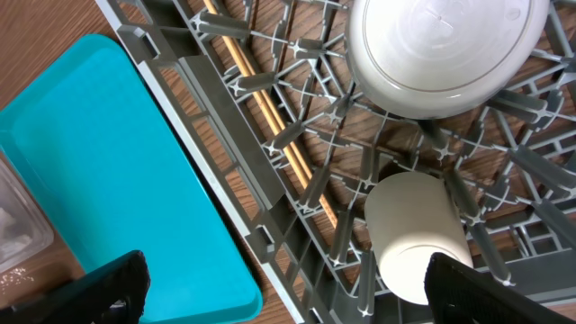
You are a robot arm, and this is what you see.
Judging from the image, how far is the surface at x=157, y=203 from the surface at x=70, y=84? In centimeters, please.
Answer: around 19.2 cm
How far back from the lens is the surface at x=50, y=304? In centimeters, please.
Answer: around 6.1 cm
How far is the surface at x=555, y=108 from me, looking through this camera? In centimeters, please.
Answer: around 20.9 cm
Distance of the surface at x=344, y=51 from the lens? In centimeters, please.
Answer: around 25.6 cm
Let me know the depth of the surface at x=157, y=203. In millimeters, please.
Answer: around 400 mm
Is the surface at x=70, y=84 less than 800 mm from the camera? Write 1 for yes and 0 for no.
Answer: 1
